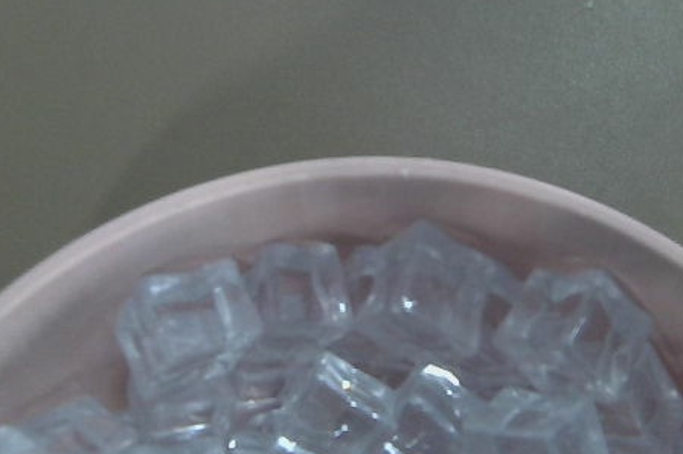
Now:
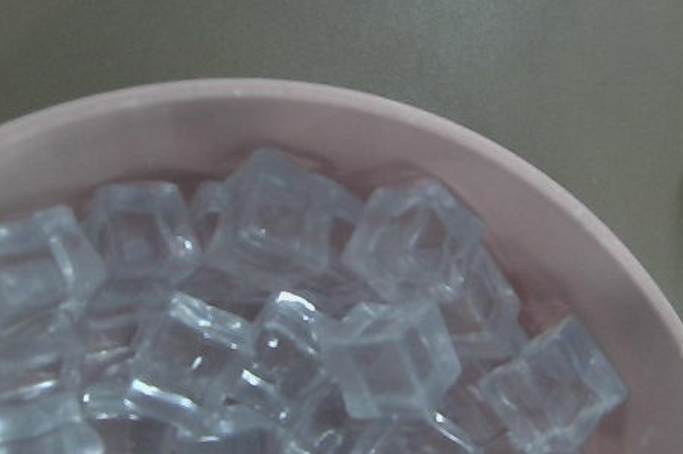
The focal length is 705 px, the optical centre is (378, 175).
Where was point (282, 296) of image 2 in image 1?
[428, 369]
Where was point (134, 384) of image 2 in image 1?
[279, 441]
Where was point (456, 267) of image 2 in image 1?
[618, 364]
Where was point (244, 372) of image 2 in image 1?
[385, 443]
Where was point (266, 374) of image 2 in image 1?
[405, 446]
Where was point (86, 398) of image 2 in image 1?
[232, 444]
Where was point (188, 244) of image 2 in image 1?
[341, 306]
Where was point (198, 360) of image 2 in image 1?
[342, 428]
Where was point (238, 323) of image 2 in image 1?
[382, 390]
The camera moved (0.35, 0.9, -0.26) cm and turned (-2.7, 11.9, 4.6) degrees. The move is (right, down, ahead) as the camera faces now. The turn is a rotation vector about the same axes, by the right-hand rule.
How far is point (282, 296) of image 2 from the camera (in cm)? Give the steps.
Same point in image 1: (428, 369)
Lens distortion: small
With the camera's turn undone = (428, 369) rotated by (2.7, -11.9, -4.6) degrees = (295, 336)
Shift in y = 336 − 296 = 40 px
Pixels from centre = 336 − 175 = 161 px
Depth = (focal length × move down − pixels from centre × move ahead) ÷ shift = (705 × 0.9 − 161 × (-0.26)) ÷ 40 = (634.5 − (-41.86)) ÷ 40 = 676.36 ÷ 40 = 16.9 cm
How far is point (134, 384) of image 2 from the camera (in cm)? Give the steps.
Same point in image 1: (279, 441)
Lens distortion: small
With the camera's turn undone = (279, 441) rotated by (2.7, -11.9, -4.6) degrees = (148, 429)
Shift in y = 429 − 384 = 45 px
Pixels from centre = 429 − 175 = 254 px
Depth = (focal length × move down − pixels from centre × move ahead) ÷ shift = (705 × 0.9 − 254 × (-0.26)) ÷ 45 = (634.5 − (-66.04)) ÷ 45 = 700.54 ÷ 45 = 15.6 cm
